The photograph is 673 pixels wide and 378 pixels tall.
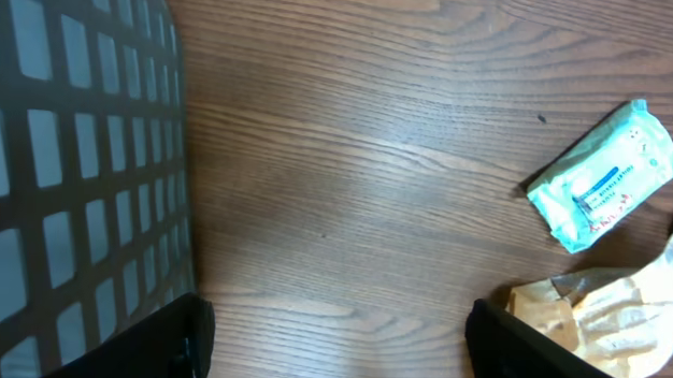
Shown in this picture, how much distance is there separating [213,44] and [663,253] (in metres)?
0.403

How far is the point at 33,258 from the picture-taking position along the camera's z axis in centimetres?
11.8

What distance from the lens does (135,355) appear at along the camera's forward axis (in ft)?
0.211

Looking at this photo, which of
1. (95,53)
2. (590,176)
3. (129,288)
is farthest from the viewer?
(590,176)

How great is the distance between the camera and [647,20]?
295mm

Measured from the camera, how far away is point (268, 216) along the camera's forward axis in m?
0.319

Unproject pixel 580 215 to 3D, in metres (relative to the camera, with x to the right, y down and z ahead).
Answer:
(0.208, 0.023, 0.295)

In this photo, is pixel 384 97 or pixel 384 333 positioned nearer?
pixel 384 97

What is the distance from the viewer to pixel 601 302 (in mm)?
293

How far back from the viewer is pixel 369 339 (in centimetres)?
33.9

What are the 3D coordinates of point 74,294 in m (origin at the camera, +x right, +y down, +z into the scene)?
(-0.104, 0.042, 0.137)

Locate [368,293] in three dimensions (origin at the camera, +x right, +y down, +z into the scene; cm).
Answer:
(3.0, 10.0, 33.1)

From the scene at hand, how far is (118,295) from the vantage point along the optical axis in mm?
170

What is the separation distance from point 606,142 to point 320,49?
0.828 ft

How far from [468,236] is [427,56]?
166 millimetres

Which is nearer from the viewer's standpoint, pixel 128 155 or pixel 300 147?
pixel 128 155

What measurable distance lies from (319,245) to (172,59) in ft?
0.643

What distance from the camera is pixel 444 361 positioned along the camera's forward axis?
34.3 cm

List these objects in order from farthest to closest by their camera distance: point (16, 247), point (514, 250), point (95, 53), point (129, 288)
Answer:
point (514, 250)
point (129, 288)
point (95, 53)
point (16, 247)

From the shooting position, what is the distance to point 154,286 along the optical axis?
8.43 inches

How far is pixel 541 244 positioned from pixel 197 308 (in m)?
0.328

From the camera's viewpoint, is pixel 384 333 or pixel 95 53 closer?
pixel 95 53

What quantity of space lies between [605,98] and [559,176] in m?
0.087
